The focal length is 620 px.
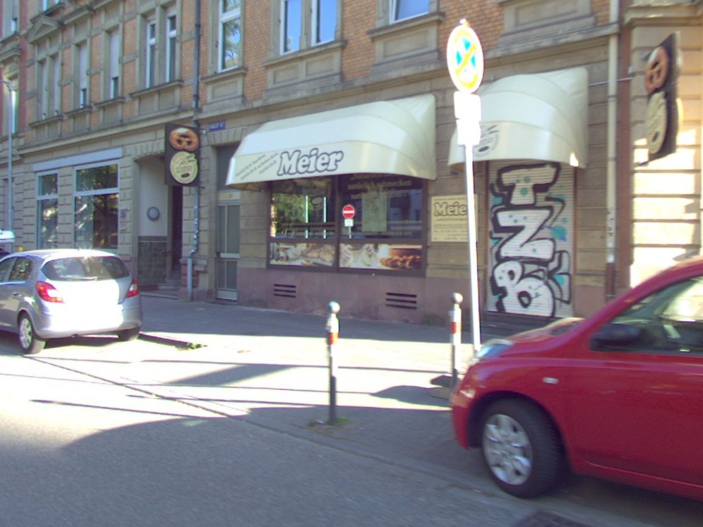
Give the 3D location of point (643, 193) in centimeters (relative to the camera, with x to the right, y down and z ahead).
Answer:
(388, -91, 821)

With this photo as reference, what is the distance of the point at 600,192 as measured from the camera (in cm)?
863

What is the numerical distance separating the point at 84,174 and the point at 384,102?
43.8 ft

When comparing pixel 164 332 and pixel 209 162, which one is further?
pixel 209 162

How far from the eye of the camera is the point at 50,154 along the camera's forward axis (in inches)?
819

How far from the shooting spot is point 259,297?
13.5 m

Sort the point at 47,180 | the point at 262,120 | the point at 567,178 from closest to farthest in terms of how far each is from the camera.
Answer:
1. the point at 567,178
2. the point at 262,120
3. the point at 47,180

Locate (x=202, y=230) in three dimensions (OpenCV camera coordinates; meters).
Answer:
(-3.59, -0.77, 15.04)

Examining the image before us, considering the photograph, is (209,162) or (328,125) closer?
(328,125)

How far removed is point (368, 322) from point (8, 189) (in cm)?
1894

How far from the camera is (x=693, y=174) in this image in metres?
8.10

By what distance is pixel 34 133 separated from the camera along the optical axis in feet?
71.3

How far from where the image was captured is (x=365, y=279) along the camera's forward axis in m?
11.5

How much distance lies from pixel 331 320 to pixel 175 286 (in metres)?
7.88

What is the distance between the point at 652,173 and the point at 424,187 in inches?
145

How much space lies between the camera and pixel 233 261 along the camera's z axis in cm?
1456

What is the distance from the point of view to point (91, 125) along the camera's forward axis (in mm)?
18947

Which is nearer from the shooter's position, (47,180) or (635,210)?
(635,210)

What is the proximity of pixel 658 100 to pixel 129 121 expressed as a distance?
14002 mm

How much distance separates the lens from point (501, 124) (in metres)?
8.19

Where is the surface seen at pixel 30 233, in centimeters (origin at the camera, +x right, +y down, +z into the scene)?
(-1126, -103, 2198)

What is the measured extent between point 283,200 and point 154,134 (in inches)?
212

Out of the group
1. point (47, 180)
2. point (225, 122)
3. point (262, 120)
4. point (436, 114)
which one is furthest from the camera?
point (47, 180)
